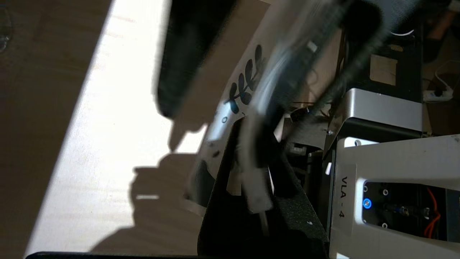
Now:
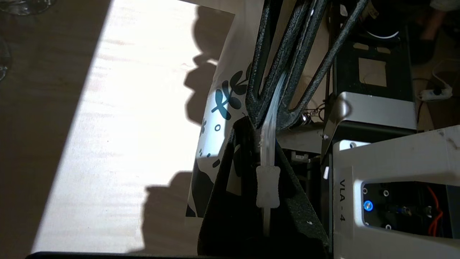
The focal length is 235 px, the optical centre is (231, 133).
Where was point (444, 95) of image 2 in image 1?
[444, 96]
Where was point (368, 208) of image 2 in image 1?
[366, 205]
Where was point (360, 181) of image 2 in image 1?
[363, 179]
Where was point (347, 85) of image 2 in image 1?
[357, 82]
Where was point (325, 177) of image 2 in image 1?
[326, 173]
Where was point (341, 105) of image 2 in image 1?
[349, 102]
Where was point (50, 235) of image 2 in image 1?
[52, 217]
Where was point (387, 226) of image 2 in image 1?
[384, 224]
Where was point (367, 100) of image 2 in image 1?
[376, 98]
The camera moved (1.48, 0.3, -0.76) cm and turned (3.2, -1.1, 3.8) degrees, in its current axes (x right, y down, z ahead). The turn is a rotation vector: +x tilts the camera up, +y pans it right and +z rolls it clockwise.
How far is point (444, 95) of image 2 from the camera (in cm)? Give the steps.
Match in image 1: (444, 96)
Lens distortion: small
With the camera's turn undone = (444, 96) rotated by (-3.2, 1.1, -3.8) degrees = (448, 95)
Disparity in x = 448 - 444 = 4 px, too small to triangulate
Estimated depth ≈ 119.8 cm
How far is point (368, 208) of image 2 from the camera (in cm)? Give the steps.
Match in image 1: (366, 205)
Lens distortion: small
With the camera's turn undone = (366, 205) rotated by (-3.2, 1.1, -3.8) degrees = (380, 211)
Disparity in x = 380 - 368 = 12 px
Pixels from centre = 380 - 231 = 149 px
Depth = (focal length × move right - pixels from centre × move ahead) / disparity = (235 × 1.48 - 149 × (-0.76)) / 12 = (347.8 - (-113.24)) / 12 = 461.04 / 12 = 38.4 cm
